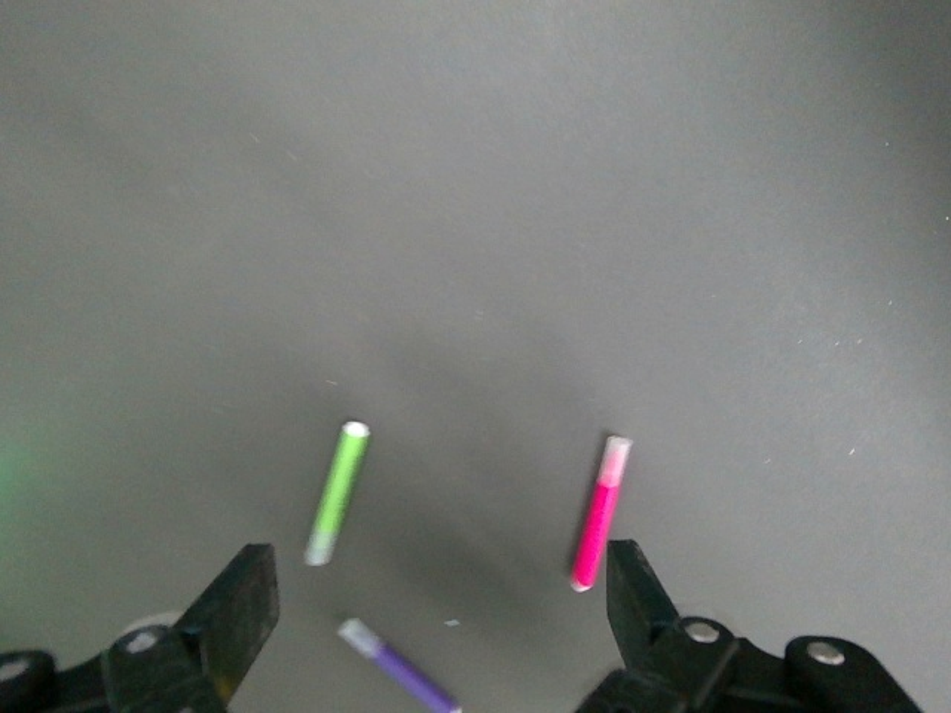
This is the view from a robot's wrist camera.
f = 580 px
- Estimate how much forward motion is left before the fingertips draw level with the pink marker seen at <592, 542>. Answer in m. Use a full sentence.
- Projected onto the approach axis, the distance from the fingertips to the pink marker seen at <592, 542> comes to 0.270 metres.
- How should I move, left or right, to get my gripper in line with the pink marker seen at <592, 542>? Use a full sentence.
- From the hand's current position, the pink marker seen at <592, 542> is to the right.
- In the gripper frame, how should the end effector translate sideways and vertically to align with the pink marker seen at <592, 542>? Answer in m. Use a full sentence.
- The sideways and vertical offset from the gripper's axis to the pink marker seen at <592, 542> is 0.096 metres right and 0.100 metres down.
